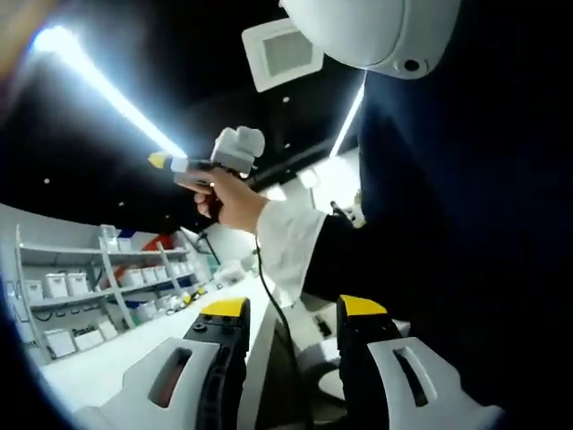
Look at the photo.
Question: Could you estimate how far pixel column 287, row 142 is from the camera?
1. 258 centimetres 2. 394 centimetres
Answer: 2. 394 centimetres

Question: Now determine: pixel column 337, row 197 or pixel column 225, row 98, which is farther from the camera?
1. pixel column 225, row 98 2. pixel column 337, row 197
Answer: 2. pixel column 337, row 197

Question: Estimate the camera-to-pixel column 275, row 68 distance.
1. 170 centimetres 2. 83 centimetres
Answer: 1. 170 centimetres

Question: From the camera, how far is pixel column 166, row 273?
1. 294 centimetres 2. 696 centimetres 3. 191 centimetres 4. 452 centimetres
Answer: 1. 294 centimetres

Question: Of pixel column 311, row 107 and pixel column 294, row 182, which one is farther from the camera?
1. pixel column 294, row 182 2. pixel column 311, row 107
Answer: 1. pixel column 294, row 182

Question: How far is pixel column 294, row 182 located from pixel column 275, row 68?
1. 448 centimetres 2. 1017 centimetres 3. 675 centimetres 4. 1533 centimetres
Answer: 1. 448 centimetres

